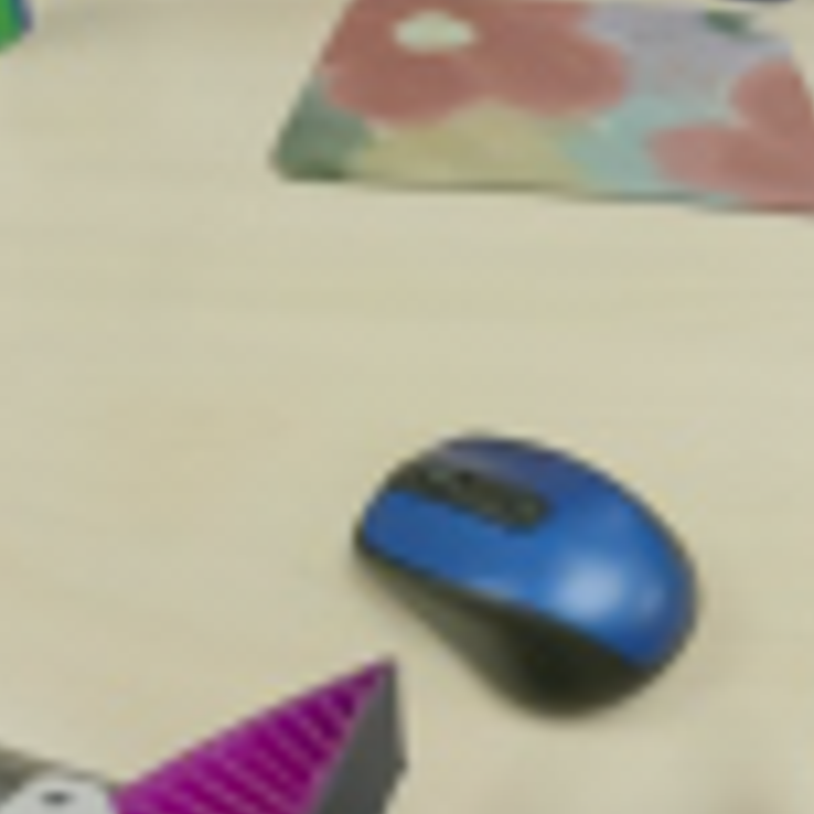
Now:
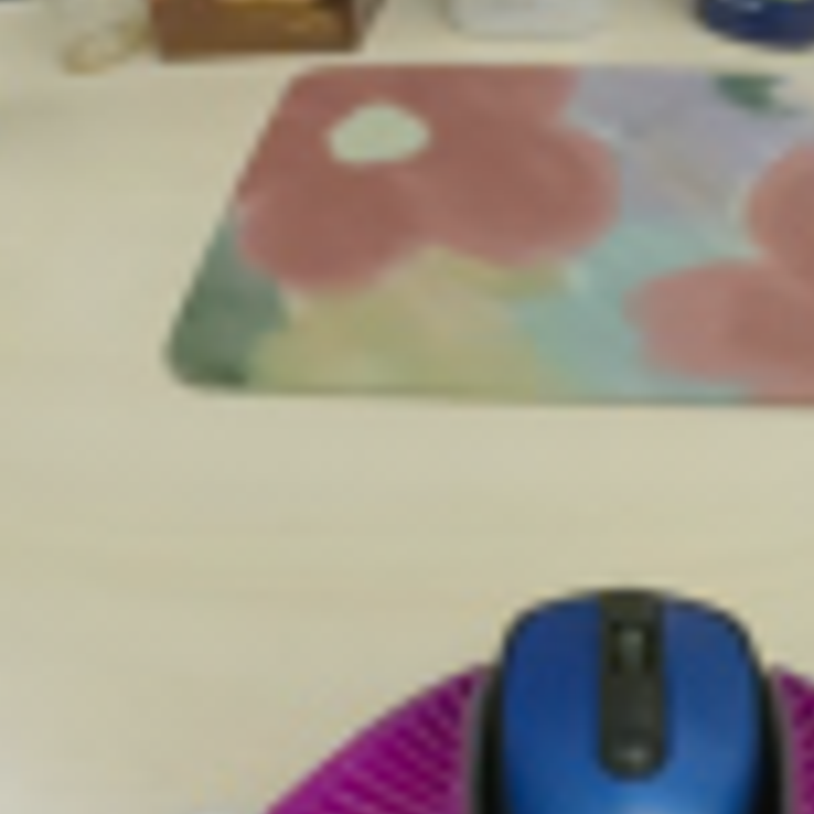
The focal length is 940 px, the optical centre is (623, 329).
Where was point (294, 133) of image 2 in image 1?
[363, 27]
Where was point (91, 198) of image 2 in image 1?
[185, 66]
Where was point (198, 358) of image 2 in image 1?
[301, 161]
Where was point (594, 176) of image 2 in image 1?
[610, 67]
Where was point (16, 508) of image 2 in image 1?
[135, 259]
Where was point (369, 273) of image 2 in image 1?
[437, 115]
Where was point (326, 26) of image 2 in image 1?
out of view
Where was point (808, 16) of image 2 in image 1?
out of view
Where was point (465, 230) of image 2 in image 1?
[512, 93]
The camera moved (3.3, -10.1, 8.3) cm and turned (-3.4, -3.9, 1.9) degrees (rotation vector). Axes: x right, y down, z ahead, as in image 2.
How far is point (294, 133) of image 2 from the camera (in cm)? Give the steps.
Same point in image 1: (363, 27)
Lens distortion: too large to triangulate
Depth by eye ≈ 40.1 cm
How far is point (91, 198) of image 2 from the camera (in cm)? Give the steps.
Same point in image 1: (185, 66)
Lens distortion: too large to triangulate
Depth by eye ≈ 37.5 cm
